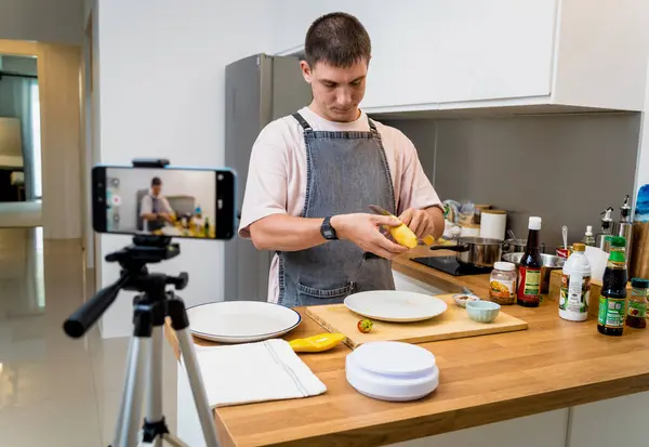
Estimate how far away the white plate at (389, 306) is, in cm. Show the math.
Opposite edges: (345, 306), (447, 306)
Physical size across the line of sight ≈ 25.5 cm
Size in pixels = 447 − 345 = 102 px
Focal length ≈ 580 px
Depth = focal length × physical size ÷ size in pixels = 580 × 25.5 ÷ 102 = 145.0 cm
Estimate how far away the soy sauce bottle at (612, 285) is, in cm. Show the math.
Opposite edges: (618, 235), (610, 335)
Physical size across the line of sight ≈ 23.6 cm
Size in pixels = √((618 − 610)² + (335 − 235)²) = 100 px
Depth = focal length × physical size ÷ size in pixels = 580 × 23.6 ÷ 100 = 136.9 cm
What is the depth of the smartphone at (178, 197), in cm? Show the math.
Opposite edges: (91, 200), (235, 204)
Physical size across the line of sight ≈ 19.1 cm
Size in pixels = √((235 − 91)² + (204 − 200)²) = 144 px
Depth = focal length × physical size ÷ size in pixels = 580 × 19.1 ÷ 144 = 76.9 cm
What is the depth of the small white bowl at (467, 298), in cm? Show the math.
Opposite edges: (453, 298), (479, 298)
Physical size across the line of sight ≈ 6.9 cm
Size in pixels = 479 − 453 = 26 px
Depth = focal length × physical size ÷ size in pixels = 580 × 6.9 ÷ 26 = 153.9 cm
